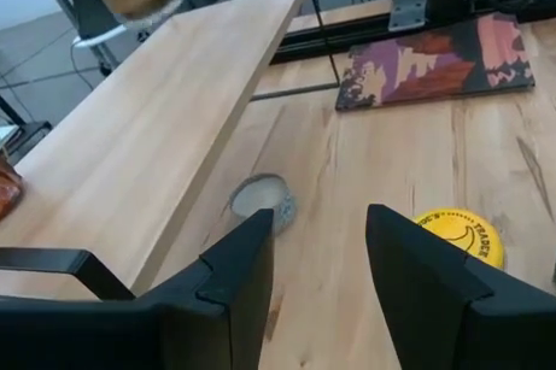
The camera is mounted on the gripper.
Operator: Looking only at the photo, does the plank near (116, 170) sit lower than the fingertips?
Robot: No
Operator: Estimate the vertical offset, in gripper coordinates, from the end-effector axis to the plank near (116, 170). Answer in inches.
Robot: Down: 1.7 inches
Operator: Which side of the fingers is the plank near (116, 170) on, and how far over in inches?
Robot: Left: 5.1 inches
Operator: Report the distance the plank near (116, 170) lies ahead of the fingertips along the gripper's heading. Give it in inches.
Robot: About 5.9 inches
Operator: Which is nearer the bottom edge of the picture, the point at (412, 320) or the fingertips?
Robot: The point at (412, 320)
